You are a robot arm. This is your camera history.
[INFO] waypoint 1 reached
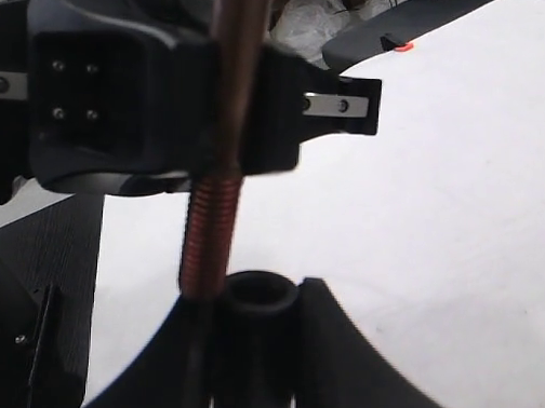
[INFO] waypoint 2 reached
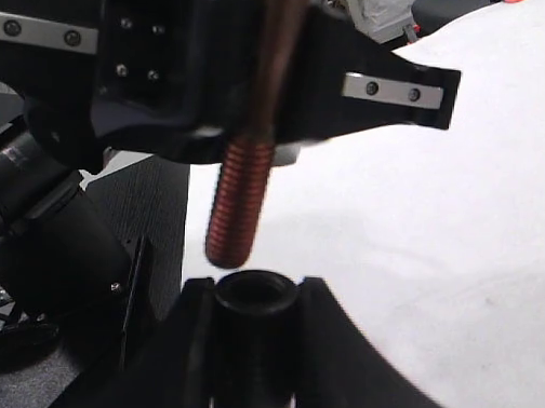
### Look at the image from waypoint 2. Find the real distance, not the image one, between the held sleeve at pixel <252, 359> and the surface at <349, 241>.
About 29.1cm

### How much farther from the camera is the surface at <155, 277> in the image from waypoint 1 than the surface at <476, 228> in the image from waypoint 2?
9.8cm

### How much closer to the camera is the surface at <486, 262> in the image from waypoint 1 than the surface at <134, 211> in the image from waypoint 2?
22.2cm

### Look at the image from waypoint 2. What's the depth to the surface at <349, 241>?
About 38.7cm

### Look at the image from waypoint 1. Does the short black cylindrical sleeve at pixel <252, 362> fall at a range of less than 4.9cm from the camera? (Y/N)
N

